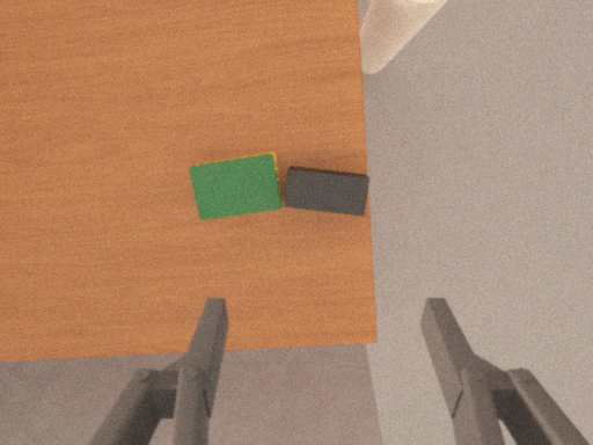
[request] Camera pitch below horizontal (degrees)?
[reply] 76
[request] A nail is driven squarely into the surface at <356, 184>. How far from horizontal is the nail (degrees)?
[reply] 90
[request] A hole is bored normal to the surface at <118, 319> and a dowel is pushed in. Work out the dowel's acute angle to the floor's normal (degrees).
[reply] 0
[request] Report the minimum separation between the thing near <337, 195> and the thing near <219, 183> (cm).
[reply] 0.5
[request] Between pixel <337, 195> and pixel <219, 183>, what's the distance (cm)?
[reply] 14.6
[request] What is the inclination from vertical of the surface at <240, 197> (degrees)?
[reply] 90
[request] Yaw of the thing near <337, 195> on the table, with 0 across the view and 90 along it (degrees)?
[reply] 6
